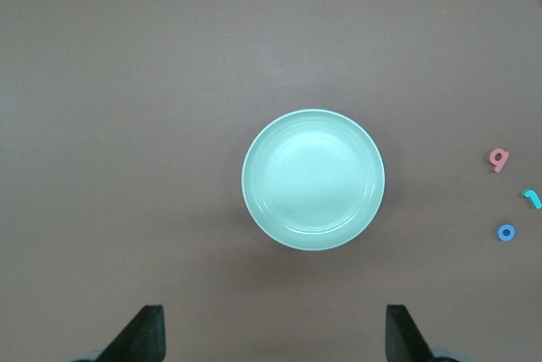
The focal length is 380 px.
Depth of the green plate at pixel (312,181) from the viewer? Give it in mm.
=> About 541mm from the camera.
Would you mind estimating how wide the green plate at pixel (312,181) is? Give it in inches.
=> I'd say 7.8in.
